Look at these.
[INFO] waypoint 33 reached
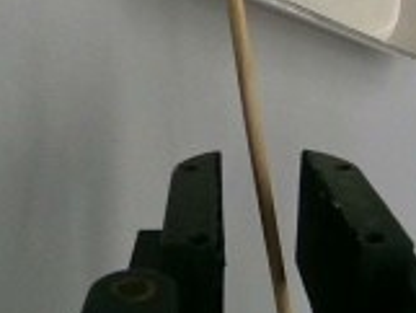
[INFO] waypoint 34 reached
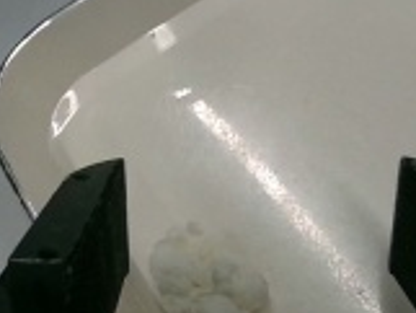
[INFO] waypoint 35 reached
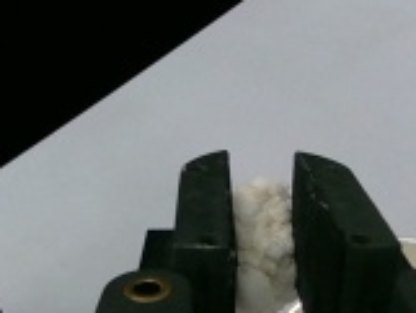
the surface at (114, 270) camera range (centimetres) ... 35
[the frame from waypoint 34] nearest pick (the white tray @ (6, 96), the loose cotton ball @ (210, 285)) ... loose cotton ball
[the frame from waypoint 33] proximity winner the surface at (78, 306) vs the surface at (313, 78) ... surface at (78, 306)
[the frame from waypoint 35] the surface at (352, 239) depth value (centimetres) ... 7
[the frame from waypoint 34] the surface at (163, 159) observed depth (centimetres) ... 14
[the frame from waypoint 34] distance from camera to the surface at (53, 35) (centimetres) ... 15
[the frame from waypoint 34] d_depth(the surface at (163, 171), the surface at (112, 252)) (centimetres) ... 5
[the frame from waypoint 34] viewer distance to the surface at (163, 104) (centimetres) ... 15
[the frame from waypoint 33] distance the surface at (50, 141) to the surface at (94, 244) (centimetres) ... 3
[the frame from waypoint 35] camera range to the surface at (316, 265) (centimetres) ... 8
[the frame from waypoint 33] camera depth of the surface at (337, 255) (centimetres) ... 8
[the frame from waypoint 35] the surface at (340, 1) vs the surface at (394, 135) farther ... surface at (340, 1)
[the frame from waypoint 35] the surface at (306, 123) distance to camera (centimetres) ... 38
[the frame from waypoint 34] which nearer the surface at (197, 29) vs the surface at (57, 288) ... surface at (57, 288)
